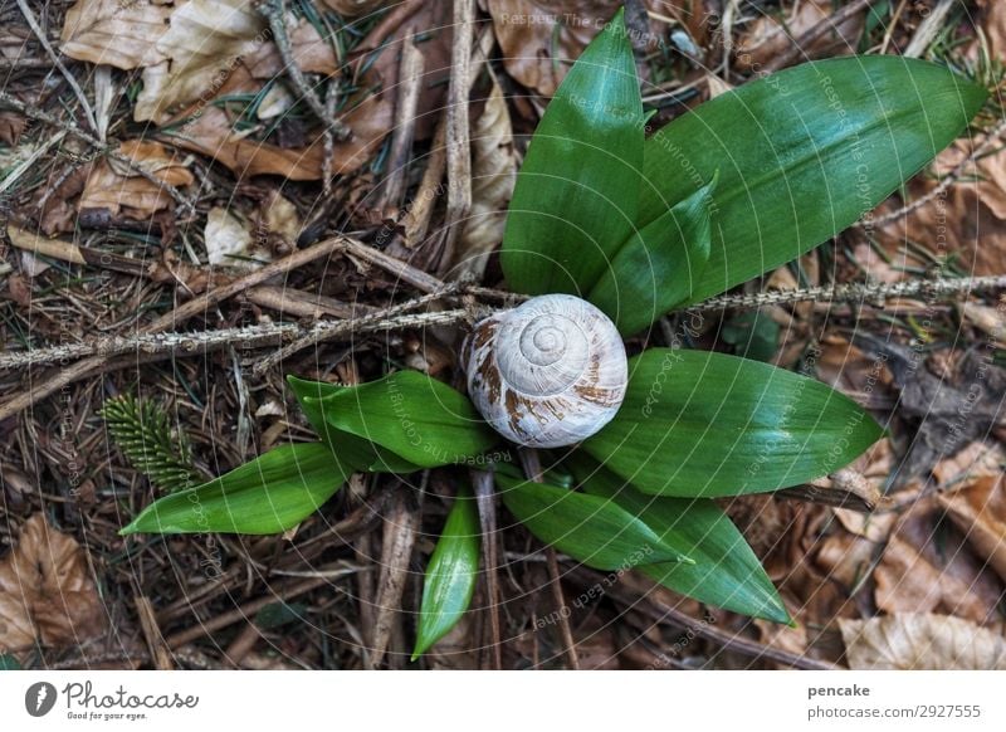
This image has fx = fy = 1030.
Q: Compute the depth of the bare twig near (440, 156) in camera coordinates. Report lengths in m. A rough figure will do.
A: Roughly 0.26 metres from the viewpoint.
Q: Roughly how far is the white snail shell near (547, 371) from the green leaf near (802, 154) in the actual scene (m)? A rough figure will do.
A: Approximately 0.08 metres.
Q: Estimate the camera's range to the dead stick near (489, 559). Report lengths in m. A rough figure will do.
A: That's 0.25 metres.
